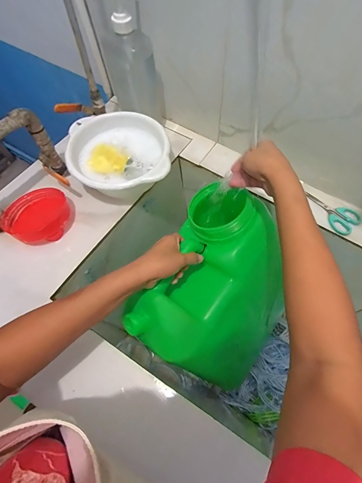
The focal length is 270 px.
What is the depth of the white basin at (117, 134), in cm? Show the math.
Edges: (64, 159), (172, 159)
Actual span ≈ 23.0 cm
Span in the image = 172 − 64 = 108 px
Depth = focal length × actual span / span in the image = 270 × 23.0 / 108 = 57.5 cm
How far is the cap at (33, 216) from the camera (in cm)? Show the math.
Edges: (0, 216), (74, 216)
Actual span ≈ 14.6 cm
Span in the image = 74 − 0 = 74 px
Depth = focal length × actual span / span in the image = 270 × 14.6 / 74 = 53.3 cm
